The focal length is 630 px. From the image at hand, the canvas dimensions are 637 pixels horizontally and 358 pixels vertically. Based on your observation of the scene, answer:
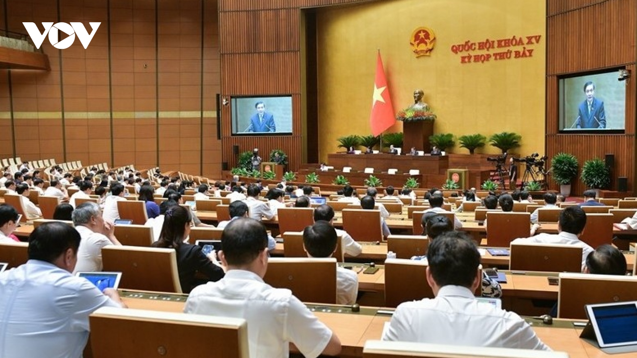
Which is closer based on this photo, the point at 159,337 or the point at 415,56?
the point at 159,337

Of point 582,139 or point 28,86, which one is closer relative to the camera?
point 582,139

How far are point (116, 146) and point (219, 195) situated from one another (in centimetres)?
1269

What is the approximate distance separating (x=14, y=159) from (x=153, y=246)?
2009 cm

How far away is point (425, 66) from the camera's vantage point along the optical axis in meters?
19.7

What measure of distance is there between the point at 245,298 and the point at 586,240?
5122 millimetres

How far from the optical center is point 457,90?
62.8 ft

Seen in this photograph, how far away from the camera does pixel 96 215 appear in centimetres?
433

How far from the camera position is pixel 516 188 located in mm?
16406

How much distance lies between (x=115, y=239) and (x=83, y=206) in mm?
503

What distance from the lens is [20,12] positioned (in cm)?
2198

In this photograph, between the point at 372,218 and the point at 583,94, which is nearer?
the point at 372,218

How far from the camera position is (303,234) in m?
4.30

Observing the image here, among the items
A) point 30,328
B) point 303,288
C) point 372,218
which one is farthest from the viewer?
point 372,218

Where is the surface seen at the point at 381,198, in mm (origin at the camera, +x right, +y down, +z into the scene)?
(1167, 357, 11734)

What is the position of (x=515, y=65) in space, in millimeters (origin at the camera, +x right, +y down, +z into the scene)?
(5595, -3219, 18031)

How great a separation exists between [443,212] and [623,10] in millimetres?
10213

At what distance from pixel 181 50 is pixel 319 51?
5.25m

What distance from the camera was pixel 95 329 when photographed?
2148mm

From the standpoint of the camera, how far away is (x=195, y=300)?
245 centimetres

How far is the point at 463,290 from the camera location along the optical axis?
2.25m

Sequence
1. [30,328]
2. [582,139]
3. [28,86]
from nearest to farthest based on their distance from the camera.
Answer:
[30,328] < [582,139] < [28,86]

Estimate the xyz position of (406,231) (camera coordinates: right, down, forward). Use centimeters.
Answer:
(109, 65, 787)
